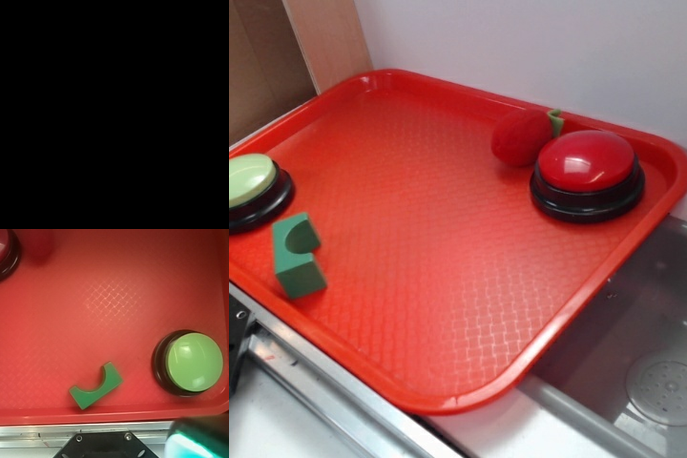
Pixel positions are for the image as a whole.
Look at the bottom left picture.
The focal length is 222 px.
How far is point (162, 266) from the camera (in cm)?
30.1
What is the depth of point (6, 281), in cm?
29.3
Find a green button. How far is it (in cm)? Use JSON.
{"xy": [193, 361], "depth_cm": 26.2}
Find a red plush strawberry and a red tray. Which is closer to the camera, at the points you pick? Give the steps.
Red plush strawberry: at (36, 234), depth ≈ 26.7 cm
Red tray: at (82, 291), depth ≈ 29.6 cm
Compare the depths: 26.7 < 29.6
Closer to the camera: red plush strawberry
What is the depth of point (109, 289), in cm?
29.8
